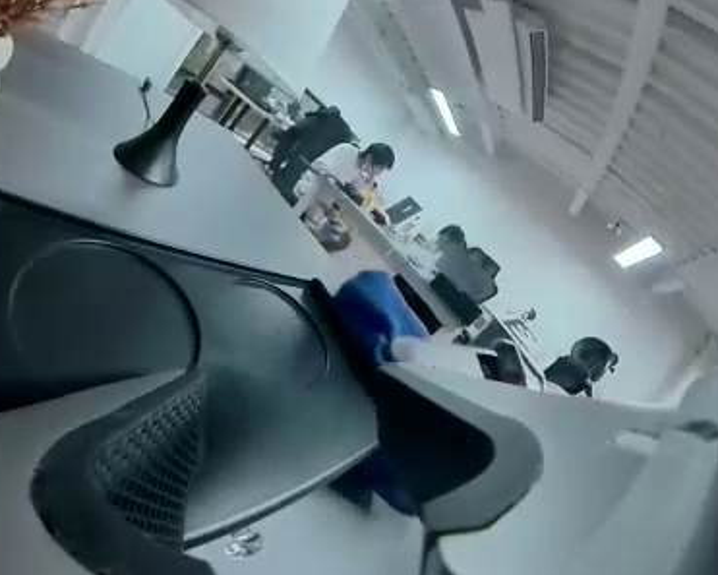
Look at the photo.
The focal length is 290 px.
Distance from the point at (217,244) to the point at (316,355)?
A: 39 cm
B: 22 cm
B
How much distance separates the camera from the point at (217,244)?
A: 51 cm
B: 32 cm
B
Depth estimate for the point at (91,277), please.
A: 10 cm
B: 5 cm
A
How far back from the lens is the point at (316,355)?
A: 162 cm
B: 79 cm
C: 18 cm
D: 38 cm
C
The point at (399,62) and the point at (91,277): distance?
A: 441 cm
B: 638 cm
A
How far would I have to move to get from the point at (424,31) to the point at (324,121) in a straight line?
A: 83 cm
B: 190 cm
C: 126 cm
B
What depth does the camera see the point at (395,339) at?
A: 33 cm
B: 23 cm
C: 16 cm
B
